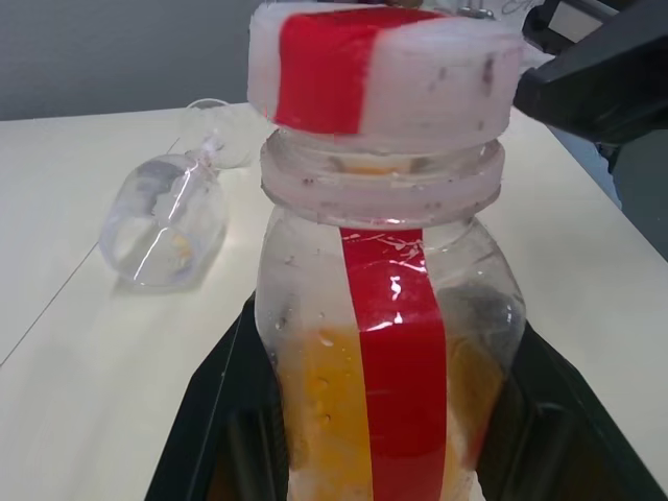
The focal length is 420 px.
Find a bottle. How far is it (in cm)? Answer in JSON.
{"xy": [390, 305], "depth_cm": 5.7}
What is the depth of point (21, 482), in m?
0.182
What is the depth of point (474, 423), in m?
0.065
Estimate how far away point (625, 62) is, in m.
0.073
